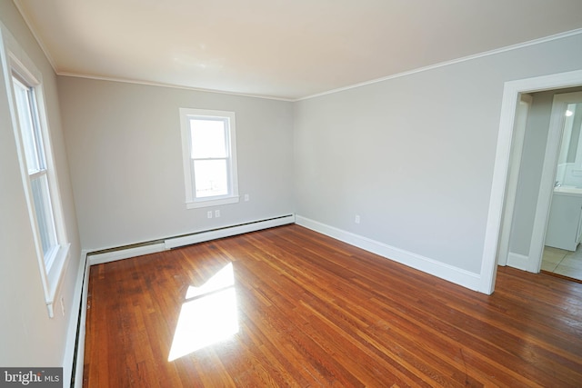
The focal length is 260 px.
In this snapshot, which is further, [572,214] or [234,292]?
[572,214]

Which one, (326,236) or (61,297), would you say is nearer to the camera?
(61,297)

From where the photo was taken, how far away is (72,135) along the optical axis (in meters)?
3.22

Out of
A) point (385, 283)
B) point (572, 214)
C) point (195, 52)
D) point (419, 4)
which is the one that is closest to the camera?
point (419, 4)

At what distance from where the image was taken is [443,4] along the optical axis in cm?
164

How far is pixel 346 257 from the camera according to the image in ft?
12.1

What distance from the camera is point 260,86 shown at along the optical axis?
389cm

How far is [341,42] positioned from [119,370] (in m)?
3.07

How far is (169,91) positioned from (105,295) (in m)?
2.79

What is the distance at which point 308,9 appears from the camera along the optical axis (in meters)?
1.69

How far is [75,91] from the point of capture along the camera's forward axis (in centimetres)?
318

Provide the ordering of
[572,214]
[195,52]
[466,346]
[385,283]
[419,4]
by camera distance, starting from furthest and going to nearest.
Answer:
[572,214]
[385,283]
[195,52]
[466,346]
[419,4]

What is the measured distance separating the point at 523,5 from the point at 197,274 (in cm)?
378

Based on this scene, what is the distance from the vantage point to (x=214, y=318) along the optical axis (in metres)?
2.38

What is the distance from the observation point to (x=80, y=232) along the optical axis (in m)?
3.37

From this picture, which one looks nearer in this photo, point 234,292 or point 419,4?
point 419,4

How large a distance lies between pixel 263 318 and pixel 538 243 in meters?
3.41

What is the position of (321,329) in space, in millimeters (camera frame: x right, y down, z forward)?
(264, 1174, 2234)

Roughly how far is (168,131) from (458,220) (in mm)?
4006

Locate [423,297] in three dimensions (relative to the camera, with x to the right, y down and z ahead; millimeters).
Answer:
(1386, 1086, 2701)

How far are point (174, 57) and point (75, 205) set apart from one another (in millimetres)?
2305

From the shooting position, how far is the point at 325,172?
4516mm

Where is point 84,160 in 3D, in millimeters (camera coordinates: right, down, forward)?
(-2667, -434, 3324)
